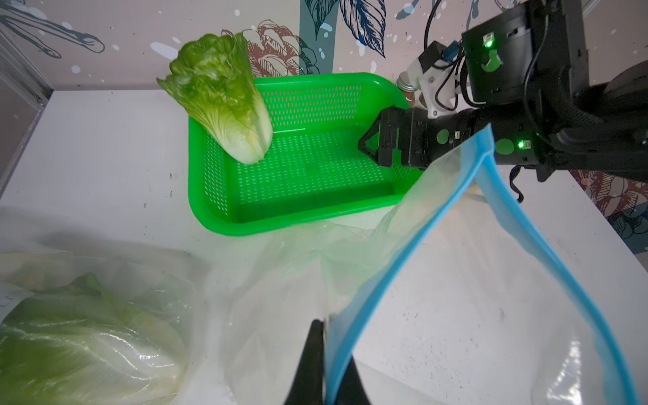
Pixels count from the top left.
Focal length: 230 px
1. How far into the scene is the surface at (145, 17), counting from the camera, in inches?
About 17.1 inches.
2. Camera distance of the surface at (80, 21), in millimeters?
About 418 millimeters from the camera.
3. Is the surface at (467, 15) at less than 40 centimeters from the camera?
No.
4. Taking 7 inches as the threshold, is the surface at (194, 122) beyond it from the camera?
Yes.
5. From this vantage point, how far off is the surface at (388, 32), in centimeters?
Looks like 55.4 centimeters.
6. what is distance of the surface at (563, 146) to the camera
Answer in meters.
Its depth is about 0.165 meters.
